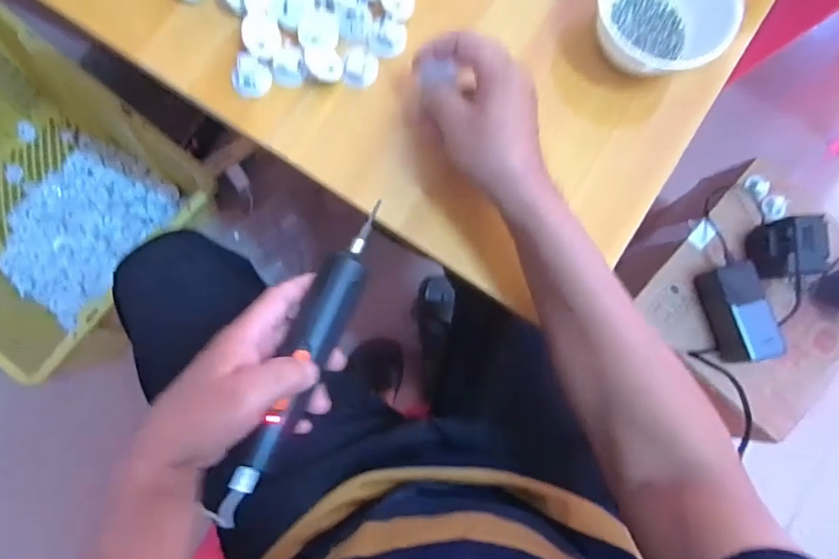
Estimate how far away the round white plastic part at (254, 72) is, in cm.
42.1
